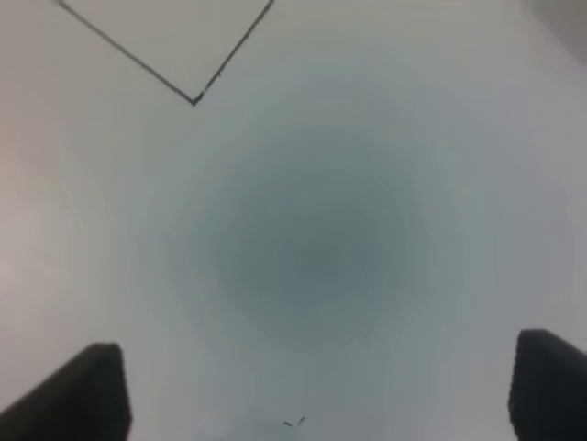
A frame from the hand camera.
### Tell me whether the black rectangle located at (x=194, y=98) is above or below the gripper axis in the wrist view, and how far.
0.005 m up.

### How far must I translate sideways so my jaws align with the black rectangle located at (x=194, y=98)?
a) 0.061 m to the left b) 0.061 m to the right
a)

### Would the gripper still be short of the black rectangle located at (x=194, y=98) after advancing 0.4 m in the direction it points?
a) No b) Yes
a)

